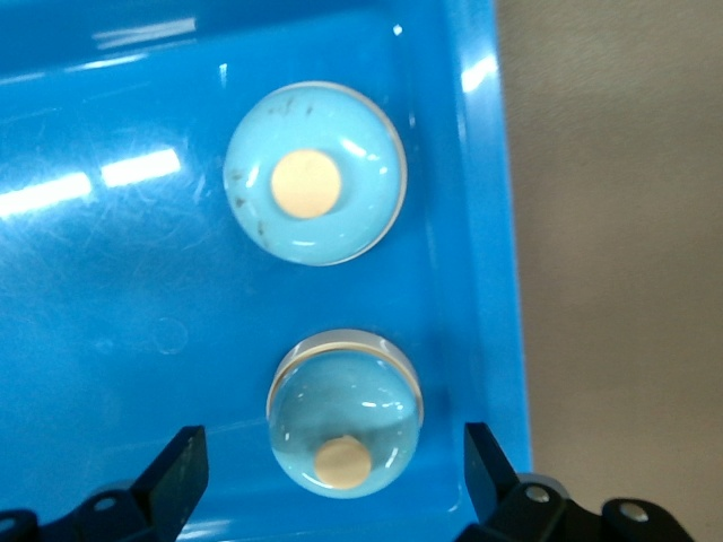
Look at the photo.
* **the blue tray-the cream button at column 305, row 177 closer to camera:** The cream button
* **estimated width of the cream button at column 305, row 177:** 0.020 m
